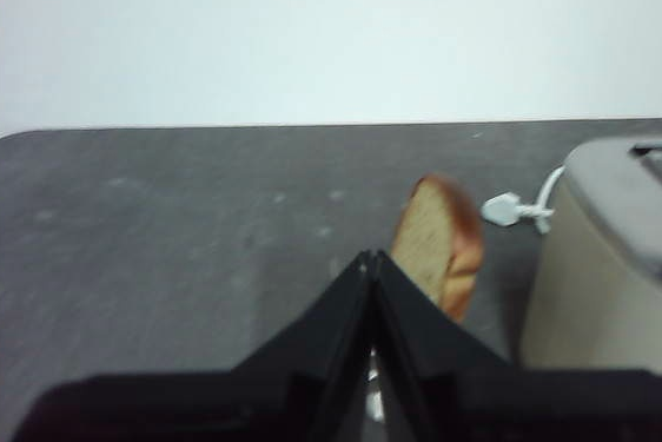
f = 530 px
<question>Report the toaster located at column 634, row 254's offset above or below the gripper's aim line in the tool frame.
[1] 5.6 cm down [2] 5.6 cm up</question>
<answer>[1]</answer>
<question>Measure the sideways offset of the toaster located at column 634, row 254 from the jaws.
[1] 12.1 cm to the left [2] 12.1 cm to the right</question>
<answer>[2]</answer>
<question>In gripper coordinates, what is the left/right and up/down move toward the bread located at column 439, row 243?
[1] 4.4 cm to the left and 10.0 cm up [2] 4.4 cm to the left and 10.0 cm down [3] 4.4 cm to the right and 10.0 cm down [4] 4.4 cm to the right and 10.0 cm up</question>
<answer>[3]</answer>
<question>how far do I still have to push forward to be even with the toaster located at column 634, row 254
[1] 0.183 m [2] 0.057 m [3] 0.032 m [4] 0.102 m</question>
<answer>[4]</answer>
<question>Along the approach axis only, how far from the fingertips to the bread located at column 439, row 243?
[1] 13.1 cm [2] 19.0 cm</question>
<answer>[2]</answer>
